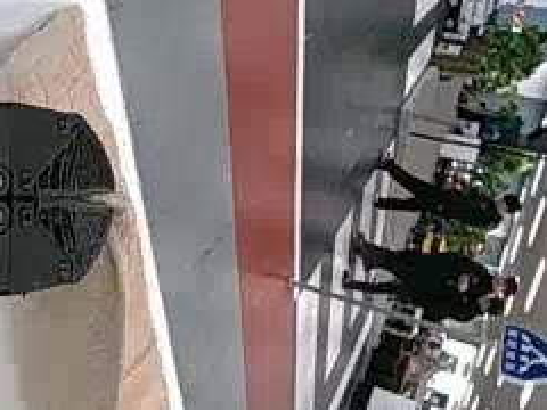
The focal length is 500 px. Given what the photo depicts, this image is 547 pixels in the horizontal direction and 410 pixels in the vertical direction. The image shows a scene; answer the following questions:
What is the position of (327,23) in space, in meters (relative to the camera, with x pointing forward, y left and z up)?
(3.364, -0.368, 1.246)

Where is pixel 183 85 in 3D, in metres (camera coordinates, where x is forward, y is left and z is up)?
(1.984, 0.362, 0.482)

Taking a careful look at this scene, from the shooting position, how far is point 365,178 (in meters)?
5.54

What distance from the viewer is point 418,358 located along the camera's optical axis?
974.1cm

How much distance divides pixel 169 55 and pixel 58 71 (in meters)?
1.56

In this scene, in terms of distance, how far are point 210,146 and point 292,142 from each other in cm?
105.5

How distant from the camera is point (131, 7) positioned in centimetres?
161.3

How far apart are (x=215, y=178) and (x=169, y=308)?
25.34 inches

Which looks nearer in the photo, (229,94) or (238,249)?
(229,94)

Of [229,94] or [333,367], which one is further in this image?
[333,367]

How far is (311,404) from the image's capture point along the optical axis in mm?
5315

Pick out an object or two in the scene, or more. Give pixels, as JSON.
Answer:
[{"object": "towel", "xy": [137, 383]}]

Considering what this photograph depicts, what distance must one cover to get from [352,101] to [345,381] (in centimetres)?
438.2

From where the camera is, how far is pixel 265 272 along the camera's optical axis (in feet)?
10.84

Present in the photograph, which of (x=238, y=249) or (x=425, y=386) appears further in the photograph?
(x=425, y=386)

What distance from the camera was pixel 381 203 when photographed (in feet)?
21.55

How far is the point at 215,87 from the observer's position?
7.251 ft

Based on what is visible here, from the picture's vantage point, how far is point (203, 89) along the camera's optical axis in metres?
2.13
